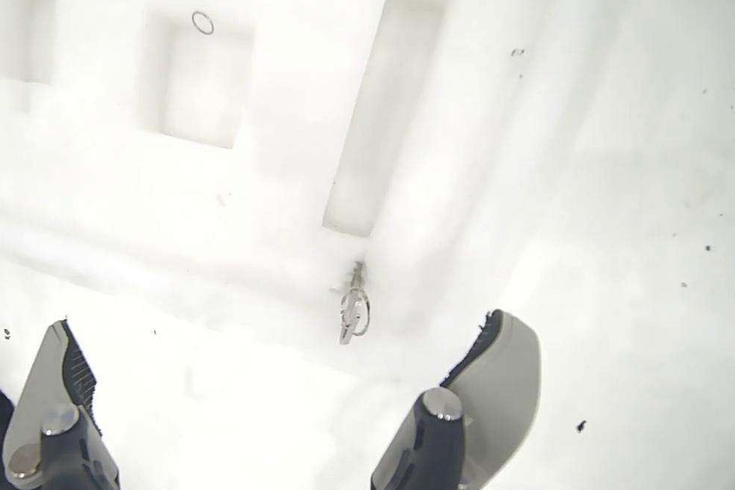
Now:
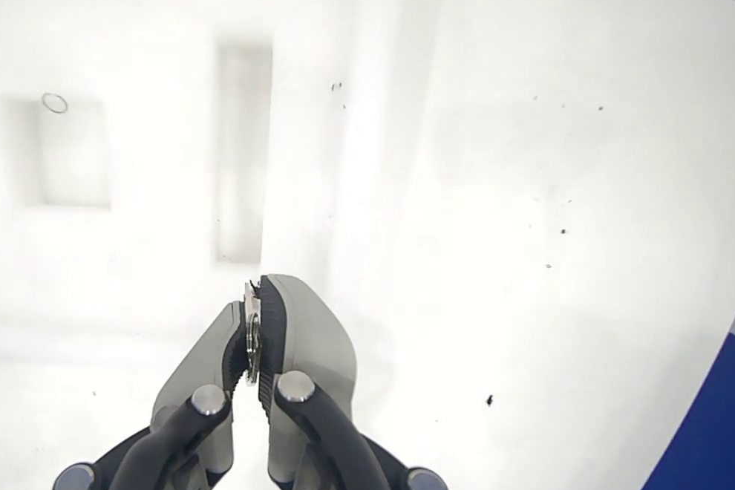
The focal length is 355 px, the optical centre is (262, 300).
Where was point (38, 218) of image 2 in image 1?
[156, 144]
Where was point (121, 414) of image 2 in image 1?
[178, 366]
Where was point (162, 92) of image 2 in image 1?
[319, 30]
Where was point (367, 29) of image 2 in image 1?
[564, 0]
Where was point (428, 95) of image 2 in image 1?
[596, 92]
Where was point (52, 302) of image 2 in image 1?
[148, 233]
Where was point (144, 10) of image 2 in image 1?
out of view
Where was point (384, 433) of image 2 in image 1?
hidden
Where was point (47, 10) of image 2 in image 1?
out of view
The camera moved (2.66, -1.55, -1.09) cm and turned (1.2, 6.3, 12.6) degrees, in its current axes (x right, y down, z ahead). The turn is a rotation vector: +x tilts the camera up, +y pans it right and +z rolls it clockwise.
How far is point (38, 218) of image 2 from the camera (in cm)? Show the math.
Match in image 1: (156, 144)
Lens distortion: small
Corrected for the turn = (156, 144) rotated by (-1.2, -6.3, -12.6) degrees = (81, 178)
Parallax in x = 81 - 38 = 43 px
Pixels from centre = 81 - 262 = -181 px
Depth = (focal length * move right - pixels from centre * move ahead) / parallax = (355 * 2.66 - (-181) * (-1.09)) / 43 = (944.3 - 197.29) / 43 = 747.01 / 43 = 17.4 cm
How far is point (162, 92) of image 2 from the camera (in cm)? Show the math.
Match in image 1: (319, 30)
Lens distortion: too large to triangulate
Depth by eye ≈ 14.6 cm
